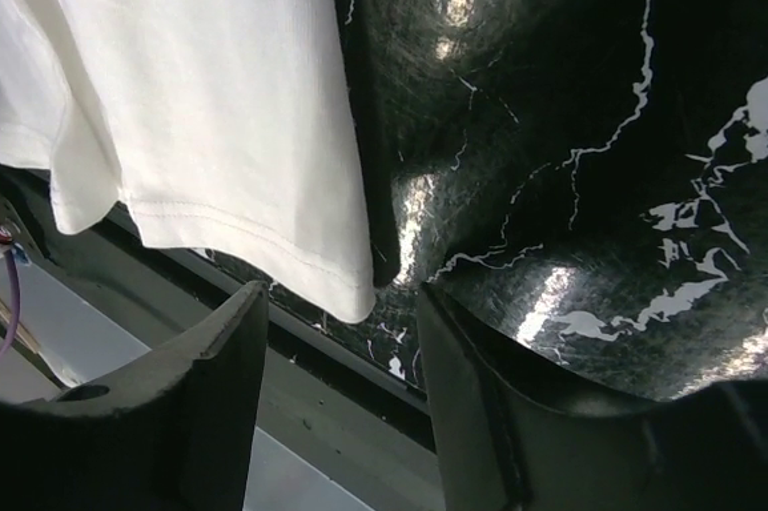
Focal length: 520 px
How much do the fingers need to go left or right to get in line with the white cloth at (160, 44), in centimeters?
left by 5.1 cm
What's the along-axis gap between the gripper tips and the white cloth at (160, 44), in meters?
about 0.052 m
